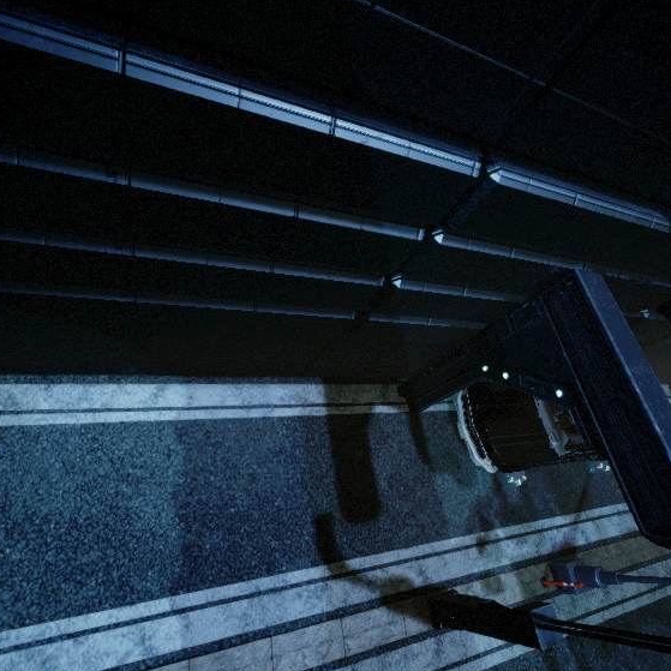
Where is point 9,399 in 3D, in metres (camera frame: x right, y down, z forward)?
(-5.39, 1.05, 6.29)

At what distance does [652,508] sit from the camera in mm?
4579

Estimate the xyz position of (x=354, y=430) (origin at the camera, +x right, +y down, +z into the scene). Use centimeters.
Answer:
(43, 211, 853)

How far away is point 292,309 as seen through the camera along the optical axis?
5.58 meters

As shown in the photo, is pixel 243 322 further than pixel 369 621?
No

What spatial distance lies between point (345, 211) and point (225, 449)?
5201 mm

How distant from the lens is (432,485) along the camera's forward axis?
28.4ft

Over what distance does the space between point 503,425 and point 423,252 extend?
5124 mm

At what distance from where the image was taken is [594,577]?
26.4 feet

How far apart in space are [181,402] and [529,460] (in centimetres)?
722

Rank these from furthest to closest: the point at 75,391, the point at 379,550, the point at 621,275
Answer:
the point at 379,550, the point at 75,391, the point at 621,275

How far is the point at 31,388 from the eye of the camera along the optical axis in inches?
255

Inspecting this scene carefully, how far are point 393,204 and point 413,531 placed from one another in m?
6.84

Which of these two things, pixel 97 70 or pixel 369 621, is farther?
pixel 369 621

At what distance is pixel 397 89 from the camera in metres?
3.10

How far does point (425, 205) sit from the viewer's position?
4.02m

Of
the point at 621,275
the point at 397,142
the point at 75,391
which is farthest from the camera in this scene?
the point at 75,391

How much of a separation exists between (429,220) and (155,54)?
2.84m

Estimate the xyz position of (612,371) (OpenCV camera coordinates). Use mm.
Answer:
(3638, 473, 5063)

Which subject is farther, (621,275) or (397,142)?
(621,275)

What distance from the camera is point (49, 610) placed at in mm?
5349

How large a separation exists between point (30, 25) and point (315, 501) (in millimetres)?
7402

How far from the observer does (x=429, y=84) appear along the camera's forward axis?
3.10 metres
